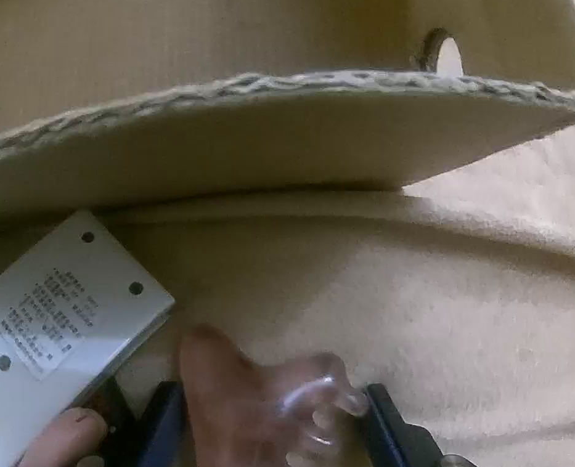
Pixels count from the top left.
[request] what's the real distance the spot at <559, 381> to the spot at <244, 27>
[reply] 19.5 centimeters.
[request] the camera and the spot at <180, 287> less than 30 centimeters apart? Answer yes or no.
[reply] Yes.
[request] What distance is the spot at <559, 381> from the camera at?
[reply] 11.5 centimeters.
